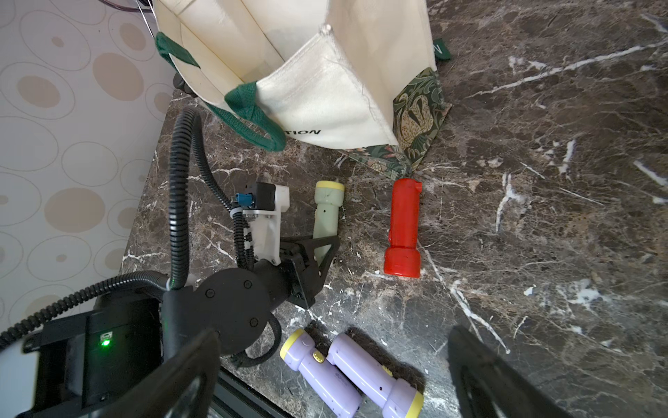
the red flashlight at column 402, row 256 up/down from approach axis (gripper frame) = 9 cm down
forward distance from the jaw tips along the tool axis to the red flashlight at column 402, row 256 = 17 cm
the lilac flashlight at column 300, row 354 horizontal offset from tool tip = 5 cm left
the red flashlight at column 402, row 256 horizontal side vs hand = Right
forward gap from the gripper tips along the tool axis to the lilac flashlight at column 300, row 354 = 14 cm
